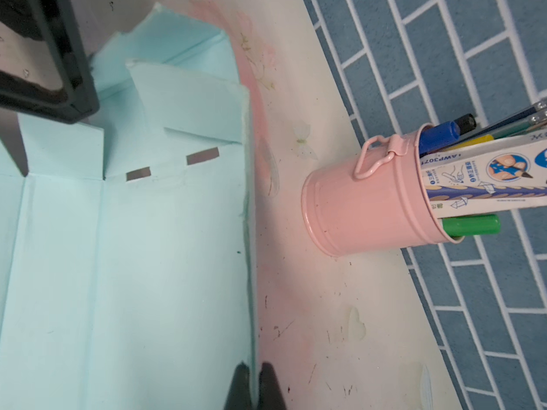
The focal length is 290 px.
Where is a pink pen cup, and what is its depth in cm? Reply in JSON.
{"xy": [366, 209], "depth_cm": 25.5}
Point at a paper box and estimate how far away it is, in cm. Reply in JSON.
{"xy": [42, 310], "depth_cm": 14.8}
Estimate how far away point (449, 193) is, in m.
0.243
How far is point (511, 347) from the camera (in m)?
0.379
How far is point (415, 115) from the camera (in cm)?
36.6
